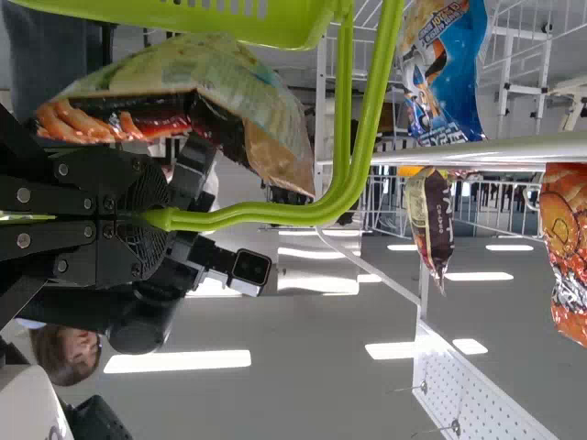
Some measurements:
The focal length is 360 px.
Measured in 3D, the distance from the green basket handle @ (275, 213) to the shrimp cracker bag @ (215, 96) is 6.7 cm.
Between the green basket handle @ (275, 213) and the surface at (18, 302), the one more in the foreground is the surface at (18, 302).
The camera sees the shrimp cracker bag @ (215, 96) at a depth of 18.0 cm.
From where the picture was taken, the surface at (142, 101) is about 18.5 cm away.
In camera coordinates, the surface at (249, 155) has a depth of 18.4 cm.
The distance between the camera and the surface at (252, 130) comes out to 18.1 cm.
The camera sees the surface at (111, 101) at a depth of 18.7 cm.
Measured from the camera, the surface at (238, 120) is 18.0 cm away.
